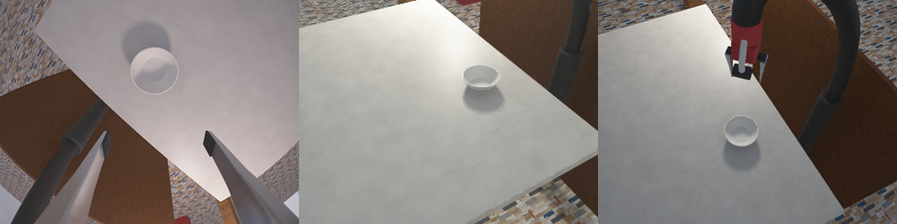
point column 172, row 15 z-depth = 35.3cm.
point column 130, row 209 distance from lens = 63.7cm.
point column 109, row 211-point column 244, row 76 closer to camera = Point column 244, row 76.
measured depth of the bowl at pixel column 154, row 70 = 41.4cm.
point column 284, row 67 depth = 39.1cm.
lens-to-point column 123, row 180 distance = 75.6cm.
